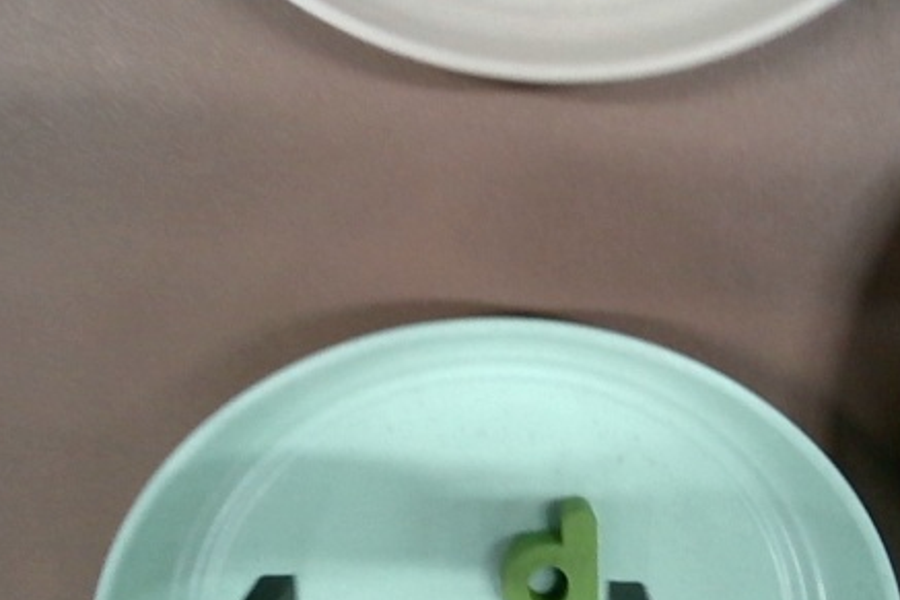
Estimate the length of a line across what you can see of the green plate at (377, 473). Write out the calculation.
Physical size ≈ 17.7 cm
Edge pixels: (106, 570), (890, 570)
Size in pixels = 890 - 106 = 784 px
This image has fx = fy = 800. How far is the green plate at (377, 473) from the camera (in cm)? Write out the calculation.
Distance from the camera = focal length * physical size / size in pixels = 800 * 17.7 / 784 = 18.1 cm
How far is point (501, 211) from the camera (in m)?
0.185
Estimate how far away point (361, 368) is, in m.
0.178
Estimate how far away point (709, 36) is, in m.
0.157
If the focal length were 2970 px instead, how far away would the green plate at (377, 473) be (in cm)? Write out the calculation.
Distance from the camera = focal length * physical size / size in pixels = 2970 * 17.7 / 784 = 67.1 cm
